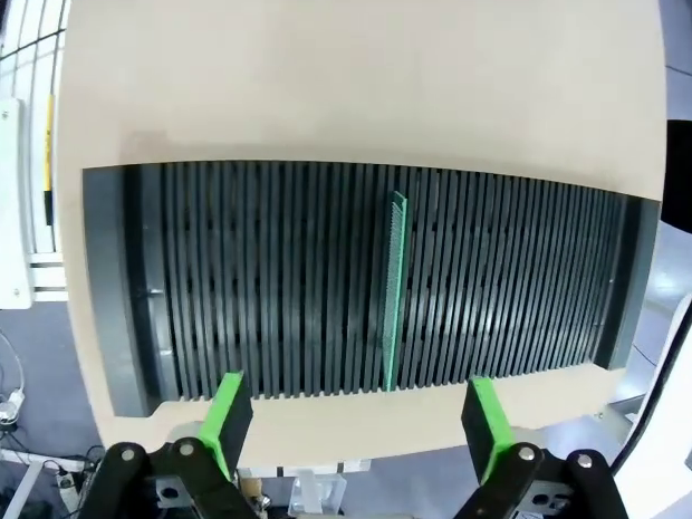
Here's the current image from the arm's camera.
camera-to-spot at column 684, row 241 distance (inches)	63.5
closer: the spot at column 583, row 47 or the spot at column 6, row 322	spot at column 583, row 47
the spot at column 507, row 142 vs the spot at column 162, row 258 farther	spot at column 507, row 142
